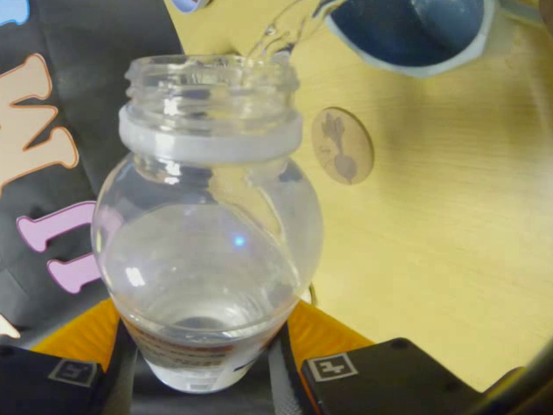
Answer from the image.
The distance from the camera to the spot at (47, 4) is 0.369 m.
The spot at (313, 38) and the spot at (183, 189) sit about 0.263 m from each other.
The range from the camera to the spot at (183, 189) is 0.065 m.
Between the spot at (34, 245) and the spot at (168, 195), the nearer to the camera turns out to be the spot at (168, 195).
